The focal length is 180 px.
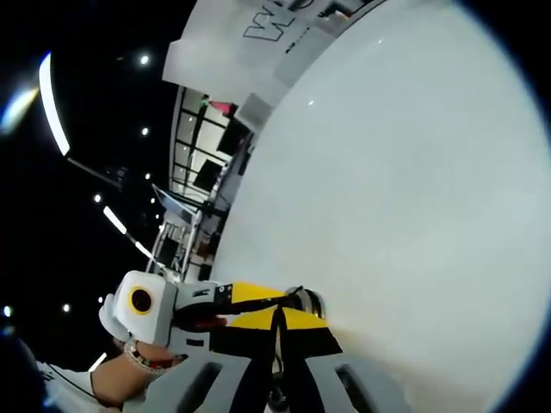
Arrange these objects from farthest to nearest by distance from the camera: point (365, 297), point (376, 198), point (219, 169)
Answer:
point (219, 169)
point (376, 198)
point (365, 297)

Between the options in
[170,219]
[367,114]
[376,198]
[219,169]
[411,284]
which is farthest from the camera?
[170,219]

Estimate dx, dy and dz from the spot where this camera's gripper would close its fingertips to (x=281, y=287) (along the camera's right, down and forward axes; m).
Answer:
(-0.001, 0.012, 0.062)

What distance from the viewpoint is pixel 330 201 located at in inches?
6.82

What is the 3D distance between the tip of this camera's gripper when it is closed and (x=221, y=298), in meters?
0.058

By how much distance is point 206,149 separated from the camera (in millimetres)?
3681

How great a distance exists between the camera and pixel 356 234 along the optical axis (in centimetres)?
12.8

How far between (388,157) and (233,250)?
0.377m

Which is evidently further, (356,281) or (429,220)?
(356,281)

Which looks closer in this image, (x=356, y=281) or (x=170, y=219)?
(x=356, y=281)

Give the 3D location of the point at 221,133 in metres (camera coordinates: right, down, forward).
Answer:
(-1.146, -1.754, 3.287)

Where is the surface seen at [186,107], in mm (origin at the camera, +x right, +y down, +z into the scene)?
(-1766, -2177, 2687)

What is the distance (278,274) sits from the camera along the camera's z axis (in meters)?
0.204

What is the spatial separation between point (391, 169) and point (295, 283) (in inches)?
5.26

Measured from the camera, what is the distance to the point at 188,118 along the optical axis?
2936mm

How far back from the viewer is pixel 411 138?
0.104 metres

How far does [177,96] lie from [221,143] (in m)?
1.323

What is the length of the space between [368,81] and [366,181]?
0.182 metres

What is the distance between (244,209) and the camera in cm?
49.7

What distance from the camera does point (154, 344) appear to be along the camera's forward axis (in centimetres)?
10.5

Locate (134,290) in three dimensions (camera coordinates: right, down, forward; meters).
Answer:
(-0.132, 0.065, 0.119)

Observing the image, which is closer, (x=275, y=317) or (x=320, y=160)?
(x=275, y=317)

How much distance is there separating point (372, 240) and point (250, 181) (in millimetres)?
509

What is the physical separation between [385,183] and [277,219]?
0.172m

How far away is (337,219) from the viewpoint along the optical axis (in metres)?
0.154

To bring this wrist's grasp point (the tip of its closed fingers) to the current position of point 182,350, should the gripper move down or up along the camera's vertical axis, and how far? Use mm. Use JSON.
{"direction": "down", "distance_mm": 60}

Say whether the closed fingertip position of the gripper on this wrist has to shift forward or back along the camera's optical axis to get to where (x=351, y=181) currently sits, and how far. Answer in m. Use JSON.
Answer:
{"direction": "forward", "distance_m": 0.030}
